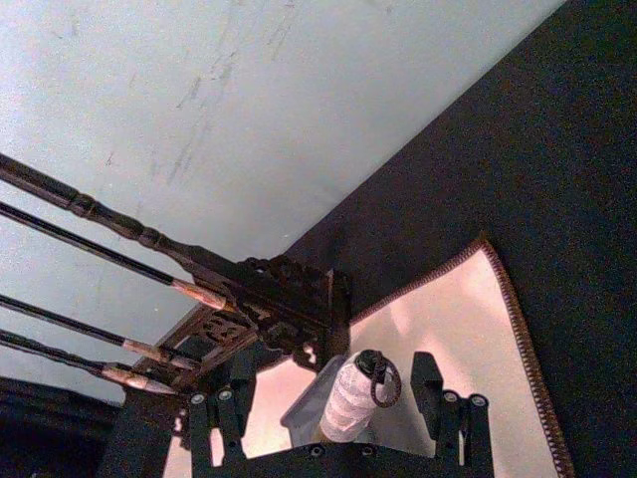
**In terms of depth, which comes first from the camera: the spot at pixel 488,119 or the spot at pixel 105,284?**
the spot at pixel 488,119

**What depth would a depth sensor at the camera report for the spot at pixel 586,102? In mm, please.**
218 millimeters

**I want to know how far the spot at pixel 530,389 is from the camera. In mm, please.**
174 millimeters

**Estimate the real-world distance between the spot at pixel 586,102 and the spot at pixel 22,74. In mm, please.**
427 millimeters

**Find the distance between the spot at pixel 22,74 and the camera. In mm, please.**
335 millimeters

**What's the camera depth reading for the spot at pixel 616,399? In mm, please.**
150 millimeters

